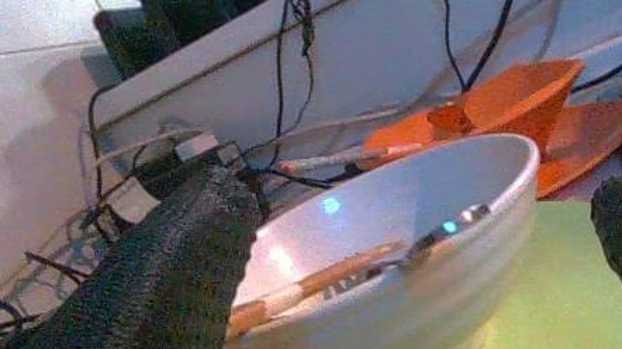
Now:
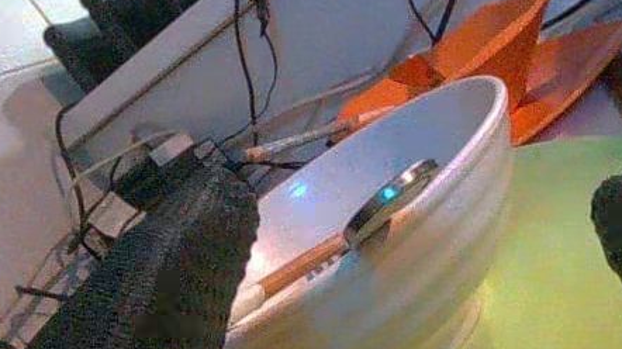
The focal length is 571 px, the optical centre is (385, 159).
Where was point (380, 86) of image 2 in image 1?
[409, 123]
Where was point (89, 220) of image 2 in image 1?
[107, 201]
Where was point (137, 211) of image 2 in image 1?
[153, 200]
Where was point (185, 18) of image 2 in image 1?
[232, 26]
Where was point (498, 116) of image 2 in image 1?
[531, 174]
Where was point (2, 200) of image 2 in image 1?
[26, 167]
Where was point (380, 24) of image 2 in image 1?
[415, 63]
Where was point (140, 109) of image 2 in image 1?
[171, 103]
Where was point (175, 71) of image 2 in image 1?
[212, 73]
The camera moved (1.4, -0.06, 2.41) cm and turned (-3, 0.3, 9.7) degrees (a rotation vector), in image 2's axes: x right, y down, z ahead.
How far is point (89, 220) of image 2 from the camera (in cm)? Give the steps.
In image 1: (107, 201)
Lens distortion: small
With the camera's turn undone = (107, 201) rotated by (3, -0.3, -9.7) degrees = (113, 218)
Parallax in x = 113 - 89 = 24 px
Pixels from centre = 113 - 385 = -272 px
Depth = (focal length * move right - pixels from centre * move ahead) / parallax = (571 * 1.4 - (-272) * 2.41) / 24 = (799.4 - (-655.52)) / 24 = 1454.92 / 24 = 60.6 cm
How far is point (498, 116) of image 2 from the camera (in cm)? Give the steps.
In image 1: (531, 174)
Lens distortion: small
With the camera's turn undone = (531, 174) rotated by (3, -0.3, -9.7) degrees = (526, 120)
Parallax in x = 526 - 498 = 28 px
Pixels from centre = 526 - 385 = 141 px
Depth = (focal length * move right - pixels from centre * move ahead) / parallax = (571 * 1.4 - 141 * 2.41) / 28 = (799.4 - 339.81) / 28 = 459.59 / 28 = 16.4 cm
